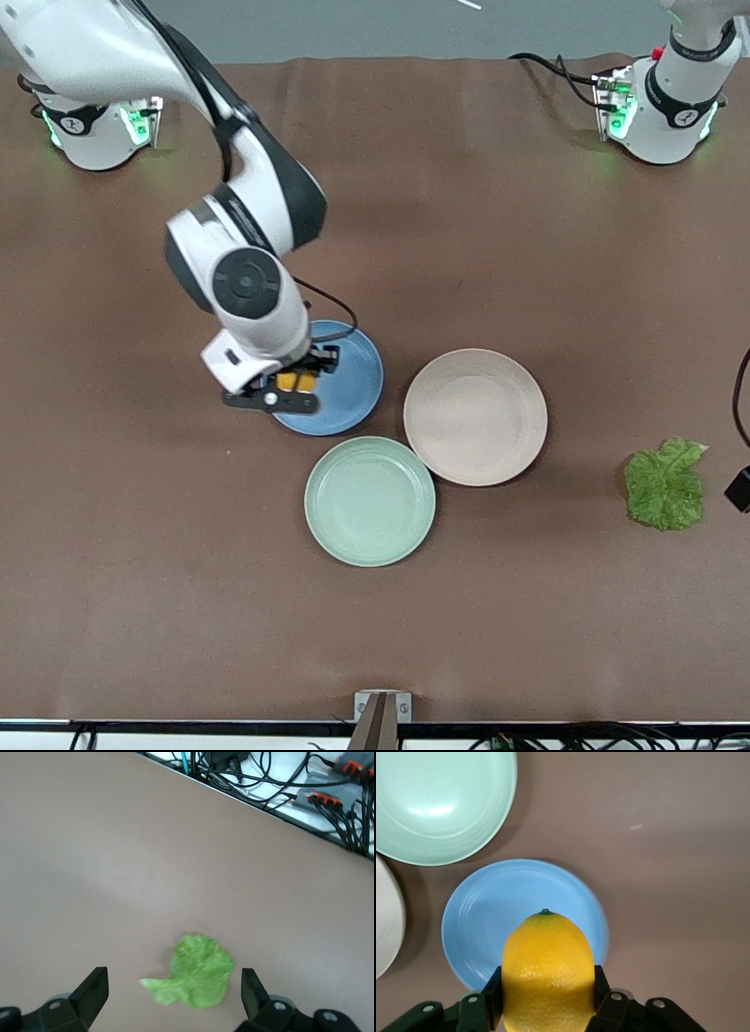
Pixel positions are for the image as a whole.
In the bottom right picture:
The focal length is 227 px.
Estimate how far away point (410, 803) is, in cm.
24.9
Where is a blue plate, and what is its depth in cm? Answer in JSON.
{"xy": [487, 921], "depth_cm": 28.0}
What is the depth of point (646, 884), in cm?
27.8
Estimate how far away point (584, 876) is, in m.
0.275
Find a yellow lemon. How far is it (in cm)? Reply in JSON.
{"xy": [546, 967], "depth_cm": 12.0}
